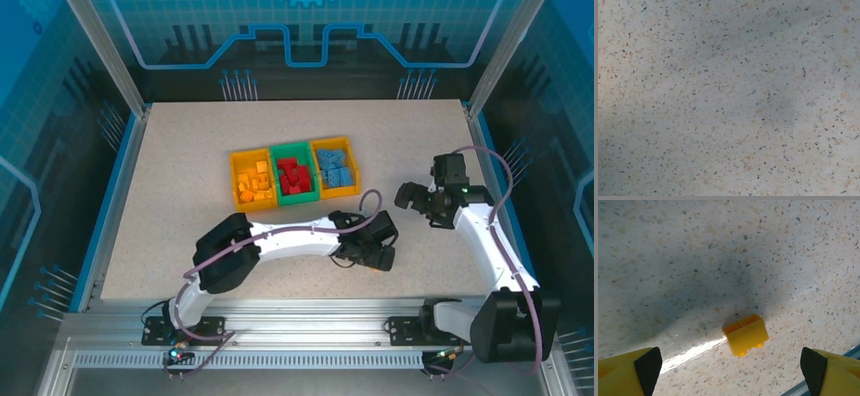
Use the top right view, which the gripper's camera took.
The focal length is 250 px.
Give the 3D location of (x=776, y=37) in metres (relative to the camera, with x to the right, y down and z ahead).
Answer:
(0.038, -0.048, 0.212)

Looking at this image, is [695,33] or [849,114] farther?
[695,33]

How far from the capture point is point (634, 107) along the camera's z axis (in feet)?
0.757

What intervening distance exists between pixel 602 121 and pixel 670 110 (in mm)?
70

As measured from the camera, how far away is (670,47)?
0.748 feet

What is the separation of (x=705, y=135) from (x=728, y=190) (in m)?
0.051

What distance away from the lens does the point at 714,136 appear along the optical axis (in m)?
0.216

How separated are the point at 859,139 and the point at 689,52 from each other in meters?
0.156

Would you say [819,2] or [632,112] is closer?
[819,2]

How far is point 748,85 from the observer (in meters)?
0.214

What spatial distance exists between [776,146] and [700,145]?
0.064 metres

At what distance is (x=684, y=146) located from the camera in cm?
22.0

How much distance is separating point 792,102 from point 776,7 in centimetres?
7.8

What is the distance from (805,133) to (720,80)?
83mm

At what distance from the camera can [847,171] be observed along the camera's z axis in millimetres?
196

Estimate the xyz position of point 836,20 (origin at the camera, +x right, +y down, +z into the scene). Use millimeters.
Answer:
(83, -60, 205)

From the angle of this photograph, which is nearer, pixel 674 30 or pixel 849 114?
pixel 849 114

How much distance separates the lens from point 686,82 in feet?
0.733

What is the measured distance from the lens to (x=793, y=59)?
20.9 centimetres

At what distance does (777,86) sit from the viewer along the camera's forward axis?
0.210 meters

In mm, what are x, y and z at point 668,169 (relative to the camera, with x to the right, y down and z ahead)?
(-55, 64, 221)
